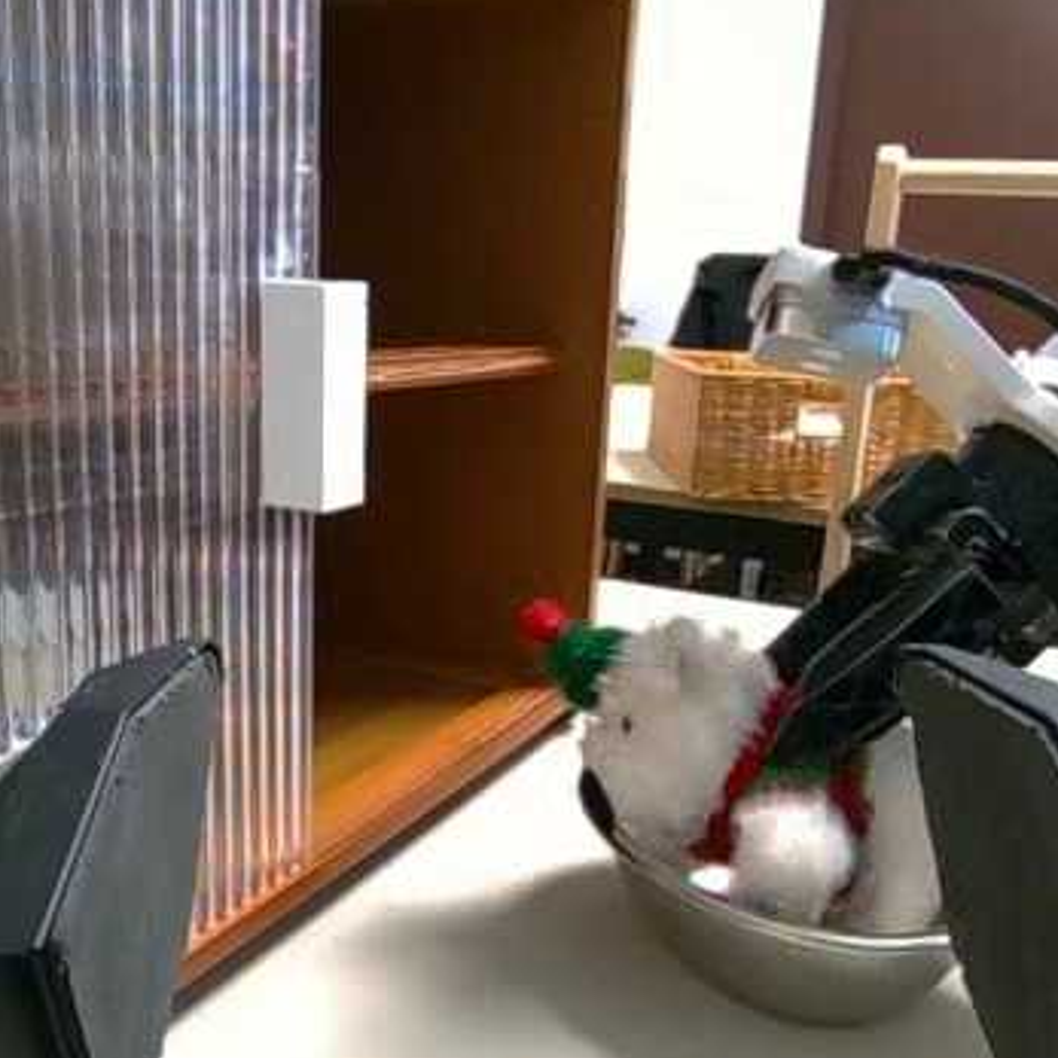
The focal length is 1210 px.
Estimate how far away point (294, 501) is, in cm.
32.9
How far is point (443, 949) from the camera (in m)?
0.351
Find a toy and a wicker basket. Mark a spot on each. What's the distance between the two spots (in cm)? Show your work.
Toy: pixel (684, 708), depth ≈ 35.0 cm
Wicker basket: pixel (745, 434), depth ≈ 112.9 cm
Gap across the image ≈ 27.7 cm
Depth gap = 112.9 - 35.0 = 77.9 cm
Straight-line distance = √(gap across the image² + depth gap²) = √(27.7² + 77.9²) = 82.7 cm
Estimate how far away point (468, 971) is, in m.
0.341
